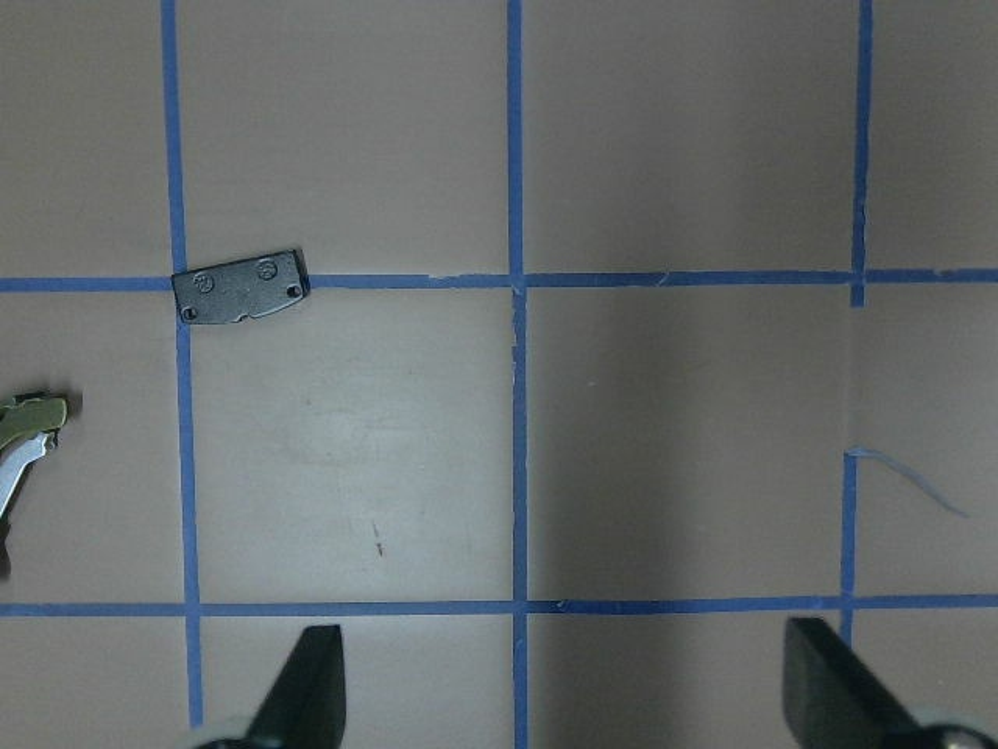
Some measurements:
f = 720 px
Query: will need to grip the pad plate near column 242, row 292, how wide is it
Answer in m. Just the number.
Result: 0.041
